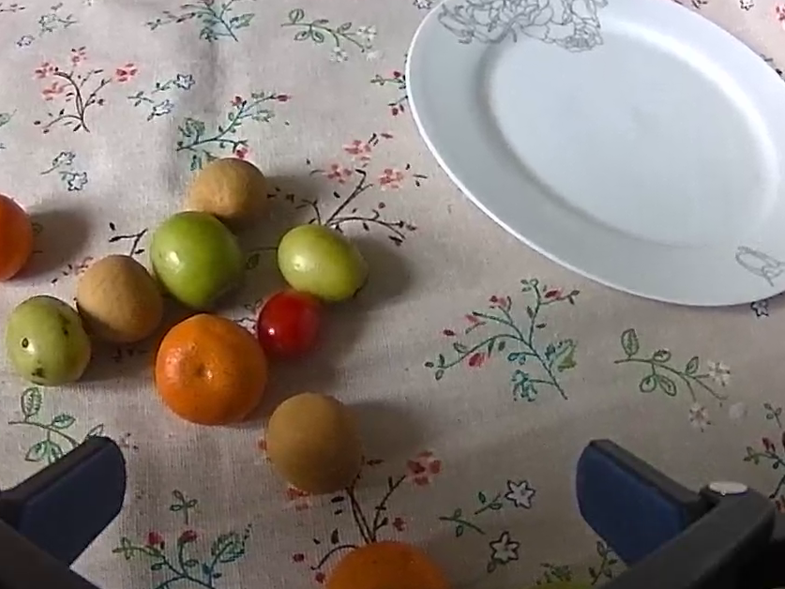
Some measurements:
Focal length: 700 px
Suppose the image were accidentally flipped top-to-bottom. On which side of centre would the green fruit at 49,346 then be, left or right? -> Left
After rotating the frame by 180°, which direction from the red cherry tomato at 289,321, left or right, would you look to find the green fruit at 49,346? -> Right
